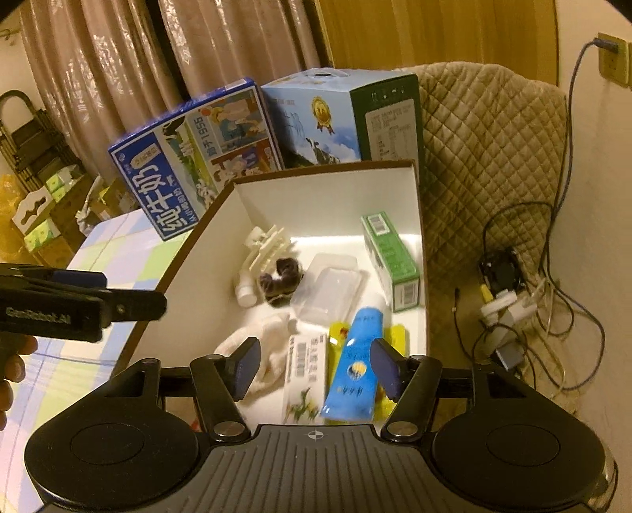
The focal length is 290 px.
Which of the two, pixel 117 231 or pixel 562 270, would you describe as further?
pixel 117 231

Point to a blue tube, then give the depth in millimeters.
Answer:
(356, 367), 263 millimeters

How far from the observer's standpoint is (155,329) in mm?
256

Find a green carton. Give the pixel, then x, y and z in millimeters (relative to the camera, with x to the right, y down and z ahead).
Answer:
(391, 257), at (81, -17, 304)

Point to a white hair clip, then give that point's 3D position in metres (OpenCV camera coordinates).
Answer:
(265, 245), at (-0.064, -0.037, 0.388)

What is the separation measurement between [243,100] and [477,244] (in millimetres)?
590

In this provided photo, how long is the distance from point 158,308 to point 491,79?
62.1cm

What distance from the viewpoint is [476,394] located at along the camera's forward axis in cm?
6.5

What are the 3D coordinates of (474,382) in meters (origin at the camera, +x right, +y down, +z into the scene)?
(0.046, 0.031, 0.072)

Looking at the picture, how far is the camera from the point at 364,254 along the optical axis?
39.5 centimetres

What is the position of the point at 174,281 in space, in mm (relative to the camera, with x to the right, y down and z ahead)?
(-146, 9, 288)

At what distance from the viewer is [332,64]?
18.12 inches

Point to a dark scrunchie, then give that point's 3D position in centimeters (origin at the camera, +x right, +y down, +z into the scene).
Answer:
(283, 278), at (-3.6, 0.6, 35.6)

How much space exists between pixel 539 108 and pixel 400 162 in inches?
16.00

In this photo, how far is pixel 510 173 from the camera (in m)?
0.503

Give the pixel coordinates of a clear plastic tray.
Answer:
(328, 284)

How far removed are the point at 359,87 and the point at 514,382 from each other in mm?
344

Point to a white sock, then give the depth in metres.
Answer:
[269, 336], 0.287 metres

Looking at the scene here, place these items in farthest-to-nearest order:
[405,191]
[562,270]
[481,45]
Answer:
[562,270] → [481,45] → [405,191]

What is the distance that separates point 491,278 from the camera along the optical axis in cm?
63.4

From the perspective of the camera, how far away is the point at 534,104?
1.279 ft

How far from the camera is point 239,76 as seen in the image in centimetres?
115.2

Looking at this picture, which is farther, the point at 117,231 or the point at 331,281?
the point at 117,231
